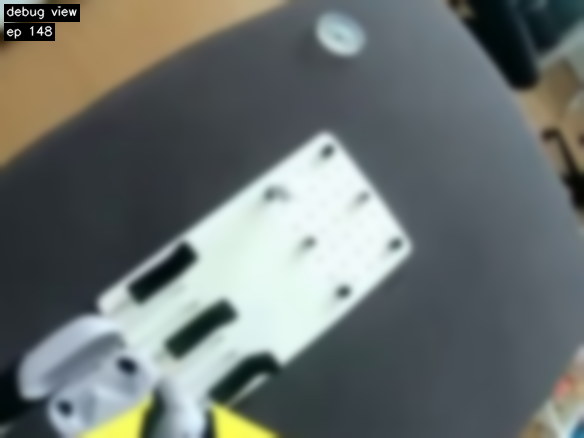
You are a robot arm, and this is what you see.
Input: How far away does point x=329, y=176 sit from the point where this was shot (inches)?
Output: About 15.8 inches.
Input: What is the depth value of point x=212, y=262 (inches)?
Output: About 13.8 inches.
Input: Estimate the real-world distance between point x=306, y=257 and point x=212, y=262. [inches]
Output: About 3.6 inches.
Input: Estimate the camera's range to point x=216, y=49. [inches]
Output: About 16.1 inches.
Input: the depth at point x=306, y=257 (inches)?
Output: About 14.8 inches.
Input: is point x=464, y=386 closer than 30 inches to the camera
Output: Yep.
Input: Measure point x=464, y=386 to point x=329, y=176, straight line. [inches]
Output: About 12.0 inches.
